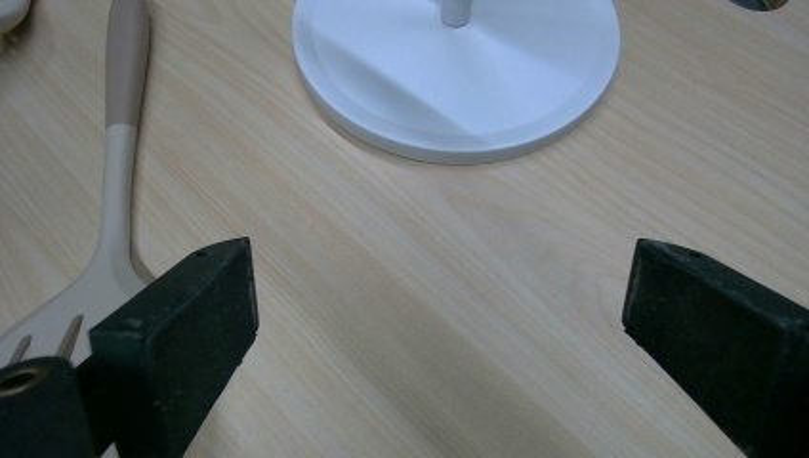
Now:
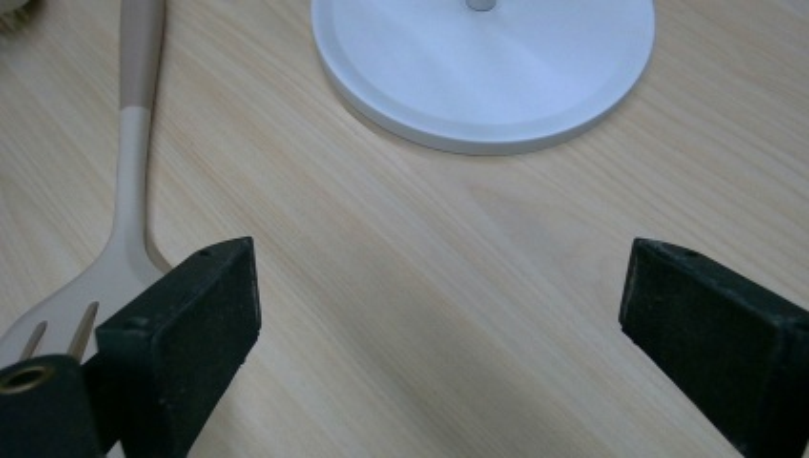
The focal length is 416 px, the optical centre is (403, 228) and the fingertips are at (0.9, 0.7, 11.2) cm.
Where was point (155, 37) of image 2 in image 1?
[141, 57]
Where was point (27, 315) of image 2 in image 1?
[12, 330]
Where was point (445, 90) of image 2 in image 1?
[421, 103]
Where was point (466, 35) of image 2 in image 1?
[441, 49]
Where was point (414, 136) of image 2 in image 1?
[393, 147]
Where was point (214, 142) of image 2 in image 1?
[199, 157]
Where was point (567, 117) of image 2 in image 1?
[539, 126]
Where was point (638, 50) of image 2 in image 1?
[605, 61]
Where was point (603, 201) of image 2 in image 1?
[575, 206]
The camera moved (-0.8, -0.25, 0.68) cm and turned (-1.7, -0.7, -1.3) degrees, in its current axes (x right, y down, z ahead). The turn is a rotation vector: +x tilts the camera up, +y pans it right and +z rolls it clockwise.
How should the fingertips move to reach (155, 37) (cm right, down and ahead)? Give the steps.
Match in image 1: (141, 57)
Lens distortion: small
Corrected for the turn = (141, 57) rotated by (1.7, 0.7, 1.3) degrees = (149, 38)
Parallax in x = 149 - 155 = -6 px, too small to triangulate
Estimated depth ~ 24.9 cm
Right of the camera ~ -15.0 cm
Down from the camera ~ -11.6 cm
Offset = (right, down, depth) - fingertips = (-15.0, -11.6, 24.9) - (0.9, 0.7, 11.2) = (-15.9, -12.3, 13.7) cm
Between the fingers? no
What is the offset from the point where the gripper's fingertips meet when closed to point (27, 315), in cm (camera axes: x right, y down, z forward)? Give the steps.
Match in image 1: (12, 330)
Lens distortion: small
Corrected for the turn = (12, 330) rotated by (1.7, 0.7, 1.3) degrees = (22, 307)
Parallax in y = 307 - 315 = -8 px, too small to triangulate
Estimated depth ~ 17.8 cm
Right of the camera = (x - centre x) * depth / focal length = (27 - 403) * 17.8 / 416 = -16.1 cm
Down from the camera = (y - centre y) * depth / focal length = (315 - 228) * 17.8 / 416 = 3.7 cm
Offset = (right, down, depth) - fingertips = (-16.1, 3.7, 17.8) - (0.9, 0.7, 11.2) = (-17.0, 3.0, 6.6) cm
Between the fingers? no
